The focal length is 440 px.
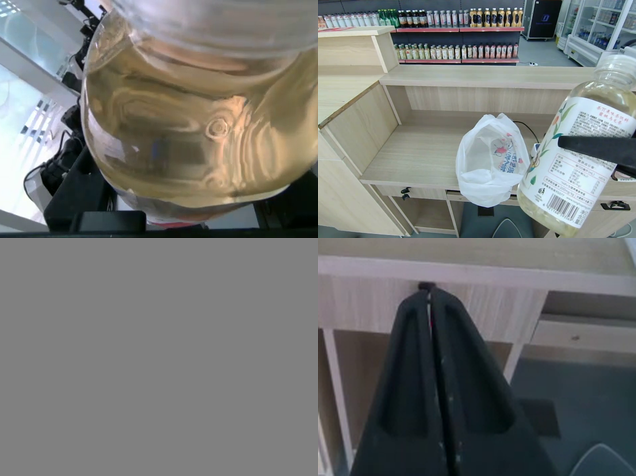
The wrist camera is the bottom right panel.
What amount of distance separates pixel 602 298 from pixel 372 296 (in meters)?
0.307

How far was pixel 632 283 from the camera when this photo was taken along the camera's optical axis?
54.5 centimetres

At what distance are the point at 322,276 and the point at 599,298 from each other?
14.43 inches

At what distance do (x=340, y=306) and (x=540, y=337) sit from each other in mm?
276

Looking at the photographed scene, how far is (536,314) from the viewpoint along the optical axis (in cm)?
60.0

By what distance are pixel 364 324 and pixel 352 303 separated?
0.040m

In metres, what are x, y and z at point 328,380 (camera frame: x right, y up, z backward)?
(-0.266, -0.045, -0.774)

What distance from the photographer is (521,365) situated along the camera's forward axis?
1.337 metres

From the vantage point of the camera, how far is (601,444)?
1237 mm

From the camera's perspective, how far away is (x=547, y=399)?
128.9 cm

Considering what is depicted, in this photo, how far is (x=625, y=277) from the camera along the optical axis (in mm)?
540

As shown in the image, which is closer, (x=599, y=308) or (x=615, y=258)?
(x=615, y=258)

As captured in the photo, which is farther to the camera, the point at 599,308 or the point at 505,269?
the point at 599,308

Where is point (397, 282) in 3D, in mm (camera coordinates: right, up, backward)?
(-96, 91, -532)

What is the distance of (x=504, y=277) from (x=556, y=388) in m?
0.827

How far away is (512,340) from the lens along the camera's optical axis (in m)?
0.643

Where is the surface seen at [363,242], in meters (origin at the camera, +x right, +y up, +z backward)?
(-0.132, 0.134, -0.503)

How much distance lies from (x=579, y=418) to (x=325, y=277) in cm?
91.4

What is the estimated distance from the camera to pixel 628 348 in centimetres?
66.8

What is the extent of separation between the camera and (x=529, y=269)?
522 mm
